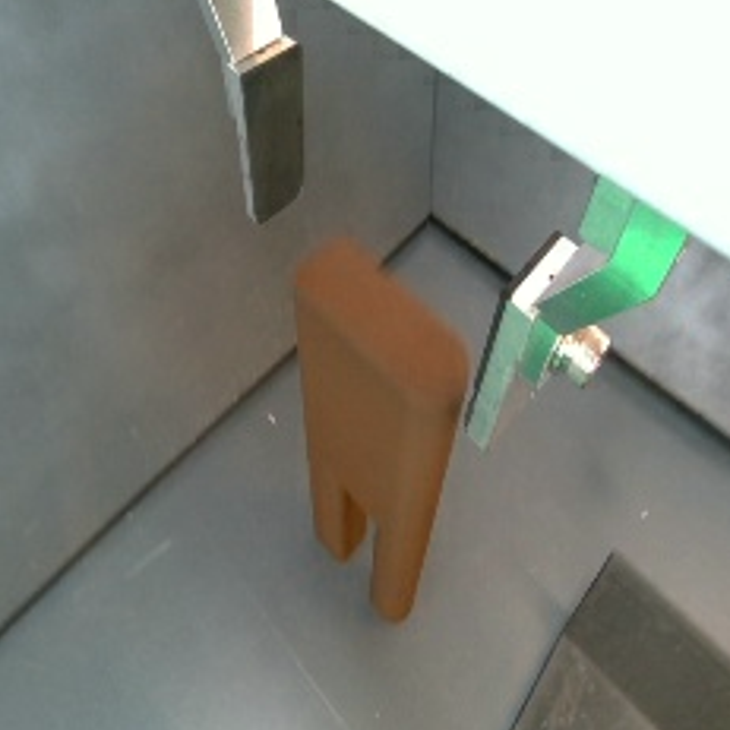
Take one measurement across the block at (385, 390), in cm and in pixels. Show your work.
True span ≈ 14.8 cm
Endpoints: (373, 260), (406, 616)
Span in pixels = sqrt((406 - 373)^2 + (616 - 260)^2) = 358 px
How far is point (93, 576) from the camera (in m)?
0.27
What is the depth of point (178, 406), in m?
0.30
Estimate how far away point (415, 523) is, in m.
0.19
